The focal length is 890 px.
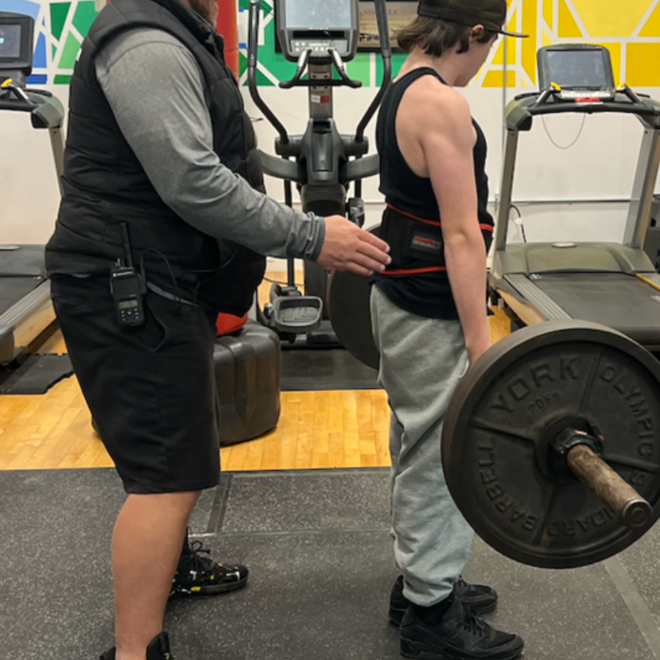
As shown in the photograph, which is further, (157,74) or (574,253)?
(574,253)

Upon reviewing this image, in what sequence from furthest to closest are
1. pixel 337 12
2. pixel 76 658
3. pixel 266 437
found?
pixel 337 12, pixel 266 437, pixel 76 658

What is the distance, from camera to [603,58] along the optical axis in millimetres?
4795

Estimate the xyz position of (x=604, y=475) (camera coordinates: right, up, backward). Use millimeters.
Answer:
(422, -223, -1362)

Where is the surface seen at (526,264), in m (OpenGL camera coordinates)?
(1.15, 0.38, -5.15)

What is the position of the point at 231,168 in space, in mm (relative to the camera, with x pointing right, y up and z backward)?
(-196, 319, -1750)

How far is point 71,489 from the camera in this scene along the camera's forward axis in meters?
2.98

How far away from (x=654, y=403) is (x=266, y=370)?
197cm

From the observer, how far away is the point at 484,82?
597cm

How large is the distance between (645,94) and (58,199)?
4.07m

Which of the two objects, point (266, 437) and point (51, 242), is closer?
point (51, 242)

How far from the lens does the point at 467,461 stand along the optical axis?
1520 mm

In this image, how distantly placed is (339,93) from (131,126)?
4.56 meters

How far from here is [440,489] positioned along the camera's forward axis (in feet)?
6.39

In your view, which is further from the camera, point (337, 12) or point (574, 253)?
point (574, 253)

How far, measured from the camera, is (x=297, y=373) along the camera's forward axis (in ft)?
13.9

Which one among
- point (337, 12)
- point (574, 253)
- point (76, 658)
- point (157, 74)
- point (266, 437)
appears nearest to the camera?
point (157, 74)

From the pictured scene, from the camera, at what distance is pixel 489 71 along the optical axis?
5.94 meters

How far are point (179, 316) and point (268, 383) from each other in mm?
1675

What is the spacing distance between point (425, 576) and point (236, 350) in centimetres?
146

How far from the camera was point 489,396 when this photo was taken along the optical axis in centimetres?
151

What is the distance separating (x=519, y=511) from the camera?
156cm

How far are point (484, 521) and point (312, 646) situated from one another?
0.78m
